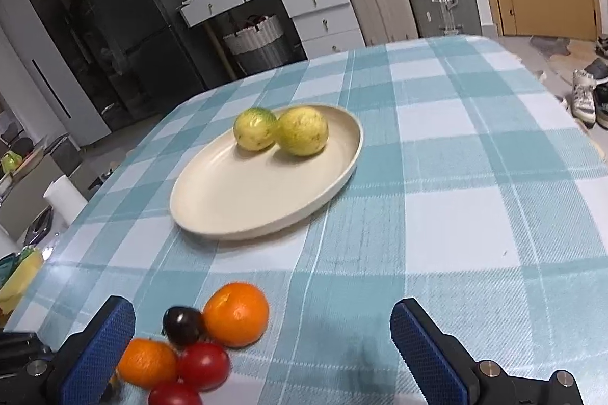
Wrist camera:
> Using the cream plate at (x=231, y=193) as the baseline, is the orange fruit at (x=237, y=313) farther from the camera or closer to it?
Closer
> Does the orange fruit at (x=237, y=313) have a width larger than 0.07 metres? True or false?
False
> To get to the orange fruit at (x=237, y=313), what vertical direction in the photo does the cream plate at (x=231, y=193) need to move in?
Down
